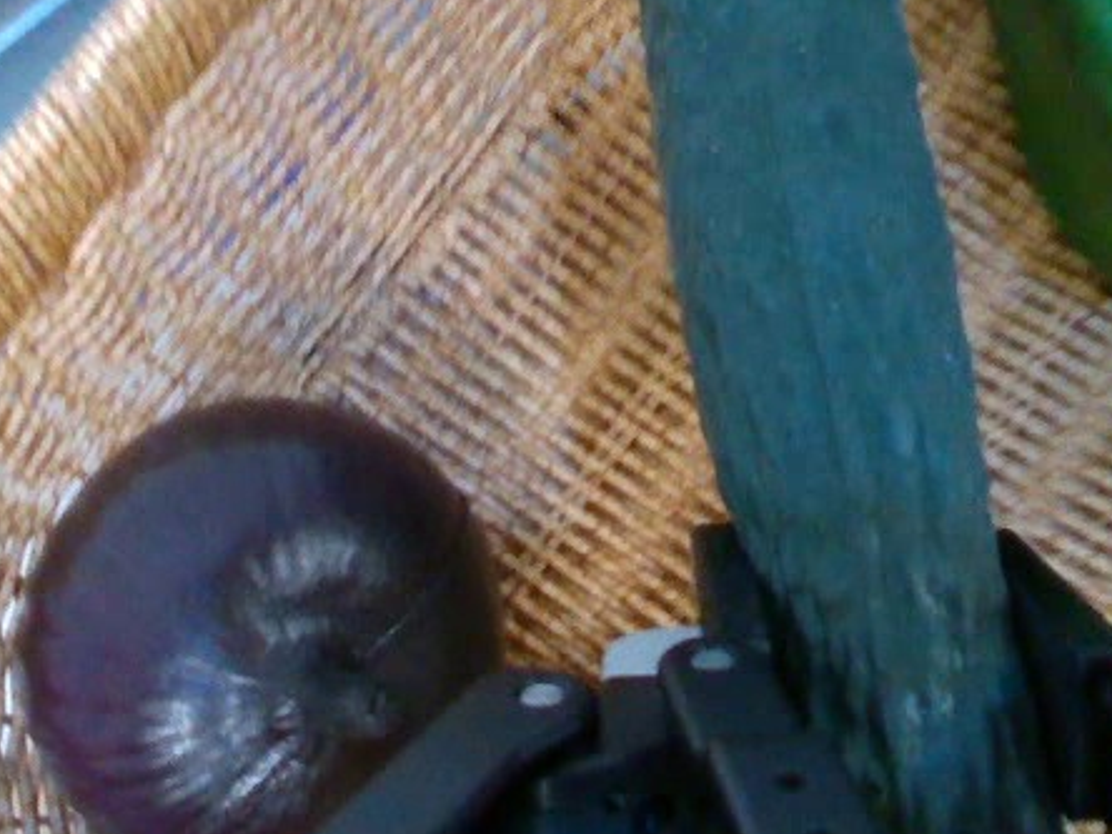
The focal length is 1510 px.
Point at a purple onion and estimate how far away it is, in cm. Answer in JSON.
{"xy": [249, 629], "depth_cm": 23.4}
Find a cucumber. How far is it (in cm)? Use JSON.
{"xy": [810, 254], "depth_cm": 16.3}
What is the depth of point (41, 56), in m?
0.36
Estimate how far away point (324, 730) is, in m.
0.23
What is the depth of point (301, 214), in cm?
31.1
